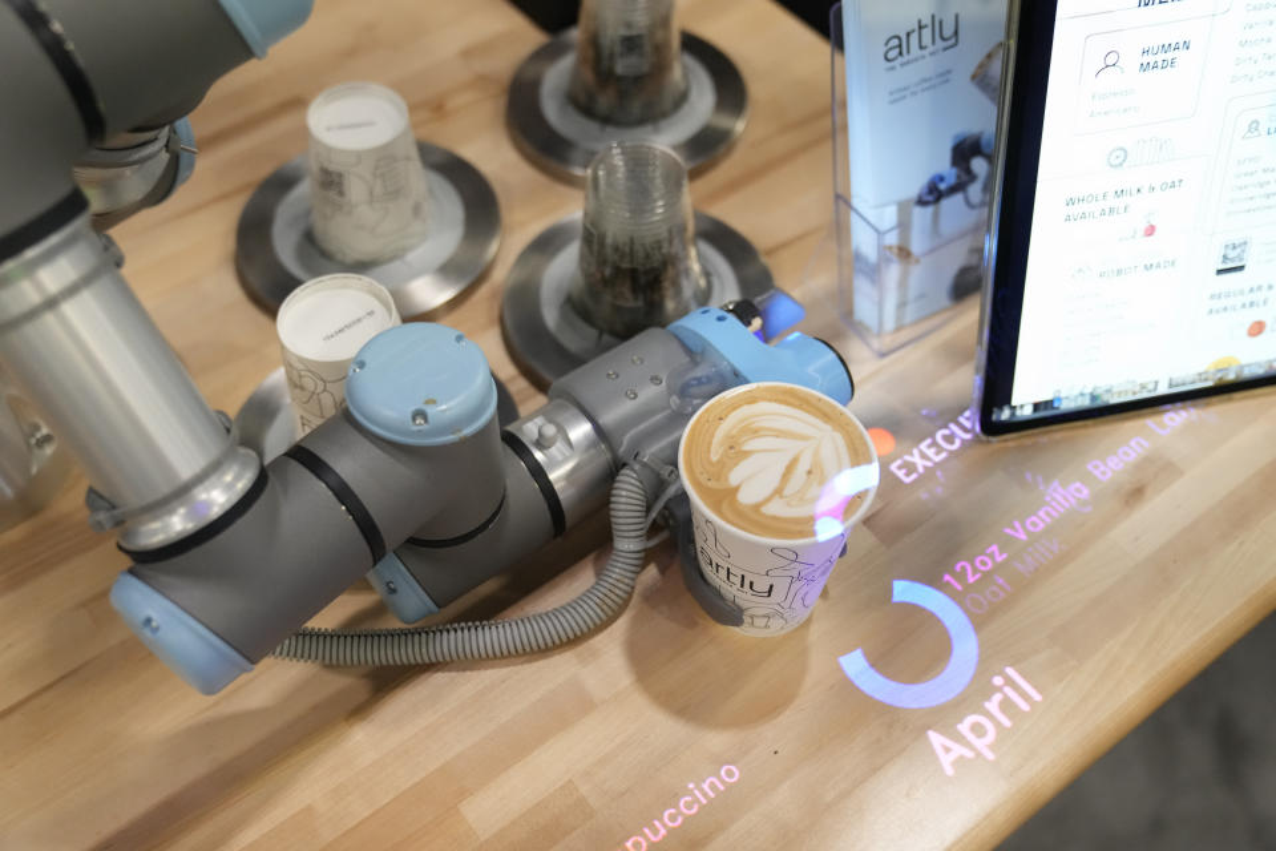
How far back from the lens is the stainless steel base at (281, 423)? approximately 92.2 centimeters
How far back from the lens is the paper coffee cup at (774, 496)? approximately 76.3 centimeters
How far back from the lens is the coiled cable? approximately 82.2 centimeters
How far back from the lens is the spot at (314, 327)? approximately 84.2 centimeters
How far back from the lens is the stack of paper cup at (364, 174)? approximately 94.1 centimeters
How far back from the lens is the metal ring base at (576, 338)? approximately 97.1 centimeters
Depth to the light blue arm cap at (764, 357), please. approximately 84.6 centimeters
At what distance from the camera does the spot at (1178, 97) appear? approximately 80.4 centimeters
